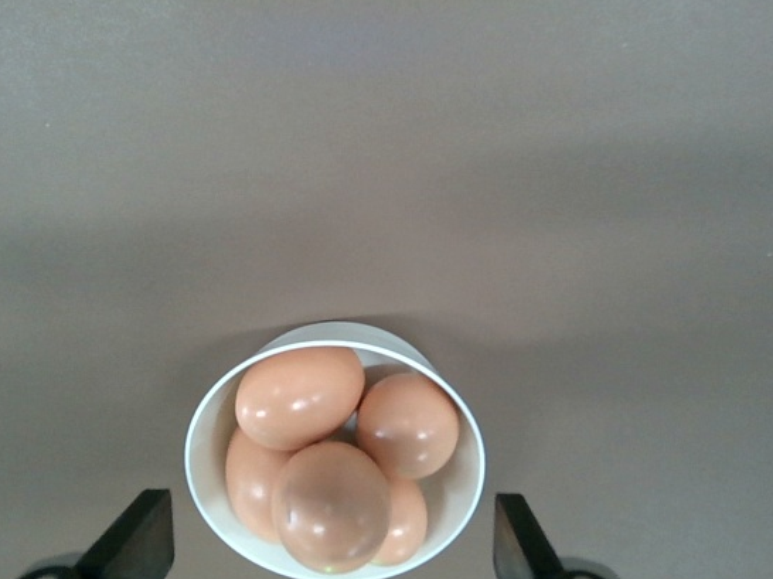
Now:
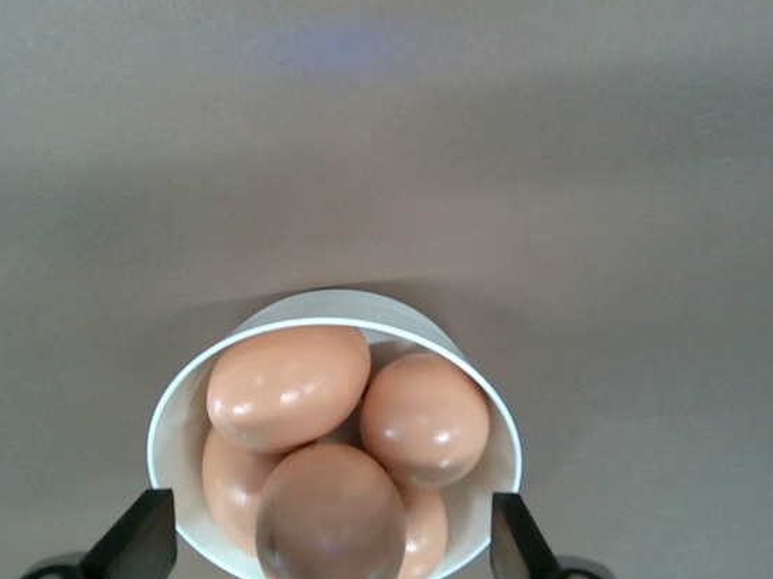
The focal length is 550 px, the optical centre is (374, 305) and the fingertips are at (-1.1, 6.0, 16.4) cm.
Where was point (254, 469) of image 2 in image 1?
[270, 462]
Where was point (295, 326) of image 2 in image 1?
[305, 347]
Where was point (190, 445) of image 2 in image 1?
[217, 446]
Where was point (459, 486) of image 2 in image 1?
[434, 478]
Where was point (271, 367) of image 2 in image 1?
[286, 380]
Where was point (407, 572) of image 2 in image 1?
[392, 552]
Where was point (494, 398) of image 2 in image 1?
[464, 408]
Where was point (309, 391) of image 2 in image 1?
[316, 399]
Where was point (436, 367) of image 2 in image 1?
[418, 382]
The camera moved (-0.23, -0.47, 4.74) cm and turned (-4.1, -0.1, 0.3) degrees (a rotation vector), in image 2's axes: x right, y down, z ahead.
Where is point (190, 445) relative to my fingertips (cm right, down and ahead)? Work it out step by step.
Same point in image 1: (217, 446)
Lens distortion: small
Without the rotation = (217, 446) rotated by (4.1, 0.1, -0.3) degrees = (221, 405)
Parallax in y = 405 − 445 = -40 px
Pixels from centre = 405 − 305 = 100 px
Depth = (focal length × move down − pixels from centre × move ahead) ÷ parallax = (550 × (-0.47) − 100 × 4.74) ÷ (-40) = (-258.5 − 474) ÷ (-40) = -732.5 ÷ (-40) = 18.3 cm
Right of the camera = (x − centre x) × depth ÷ focal length = (190 − 374) × 18.3 ÷ 550 = -6.1 cm
Down from the camera = (y − centre y) × depth ÷ focal length = (445 − 305) × 18.3 ÷ 550 = 4.7 cm
From the fingertips = (right, down, depth) − fingertips = (-6.1, 4.7, 18.3) − (-1.1, 6.0, 16.4) = (-5.0, -1.3, 1.9) cm
Is that point where the fingertips would close? no
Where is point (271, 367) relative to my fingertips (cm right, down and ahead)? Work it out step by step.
Same point in image 1: (286, 380)
Lens distortion: small
Without the rotation = (286, 380) rotated by (4.1, 0.1, -0.3) degrees = (288, 341)
Parallax in y = 341 − 367 = -26 px
Pixels from centre = 341 − 305 = 36 px
Depth = (focal length × move down − pixels from centre × move ahead) ÷ parallax = (550 × (-0.47) − 36 × 4.74) ÷ (-26) = (-258.5 − 170.64) ÷ (-26) = -429.14 ÷ (-26) = 16.5 cm
Right of the camera = (x − centre x) × depth ÷ focal length = (271 − 374) × 16.5 ÷ 550 = -3.1 cm
Down from the camera = (y − centre y) × depth ÷ focal length = (367 − 305) × 16.5 ÷ 550 = 1.9 cm
From the fingertips = (right, down, depth) − fingertips = (-3.1, 1.9, 16.5) − (-1.1, 6.0, 16.4) = (-2.0, -4.1, 0.1) cm
Is that point where the fingertips would close? no
